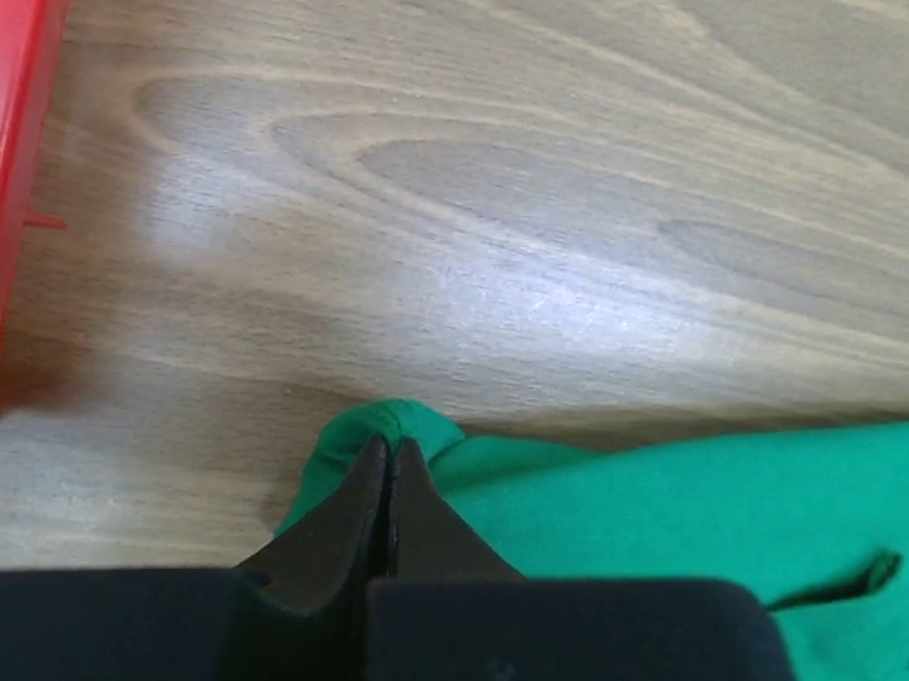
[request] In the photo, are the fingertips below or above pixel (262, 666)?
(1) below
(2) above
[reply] (2) above
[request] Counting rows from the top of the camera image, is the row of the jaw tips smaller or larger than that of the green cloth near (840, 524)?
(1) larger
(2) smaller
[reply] (2) smaller
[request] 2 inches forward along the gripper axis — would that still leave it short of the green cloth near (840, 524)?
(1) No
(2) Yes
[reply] (1) No
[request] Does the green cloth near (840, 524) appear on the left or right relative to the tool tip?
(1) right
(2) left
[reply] (1) right
